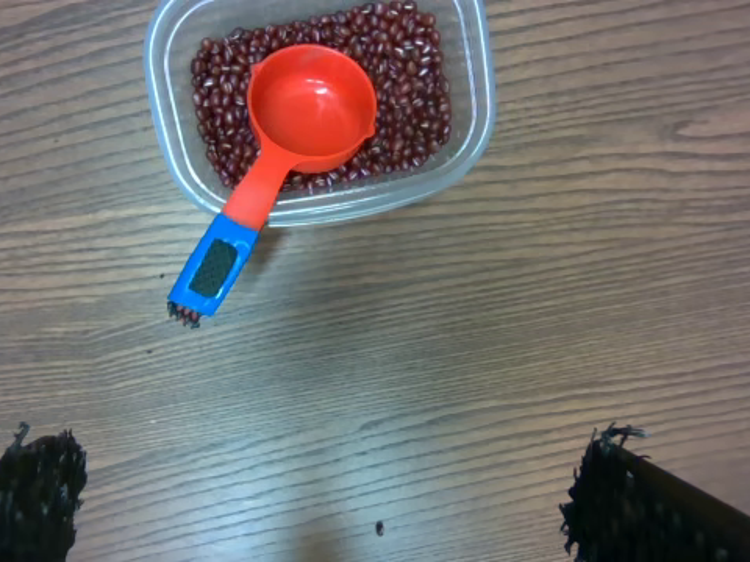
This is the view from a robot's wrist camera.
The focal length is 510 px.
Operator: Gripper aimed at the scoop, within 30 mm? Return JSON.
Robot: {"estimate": false}
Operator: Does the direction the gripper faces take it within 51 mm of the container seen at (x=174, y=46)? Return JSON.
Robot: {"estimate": false}
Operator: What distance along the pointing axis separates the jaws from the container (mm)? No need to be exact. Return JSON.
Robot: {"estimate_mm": 191}
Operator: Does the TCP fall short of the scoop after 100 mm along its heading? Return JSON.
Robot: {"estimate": true}
